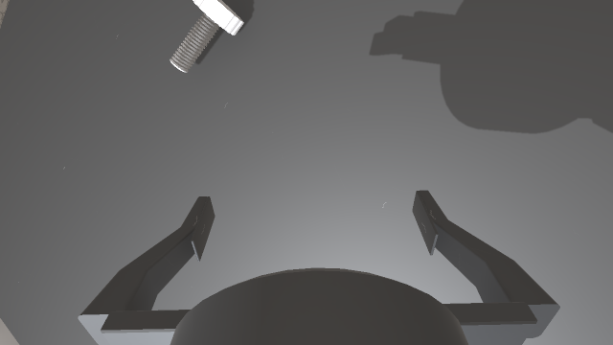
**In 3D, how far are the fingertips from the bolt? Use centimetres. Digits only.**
24.6

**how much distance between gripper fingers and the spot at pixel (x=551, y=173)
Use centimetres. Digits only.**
19.1

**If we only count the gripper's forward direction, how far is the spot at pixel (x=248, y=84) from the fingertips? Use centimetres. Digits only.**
20.8

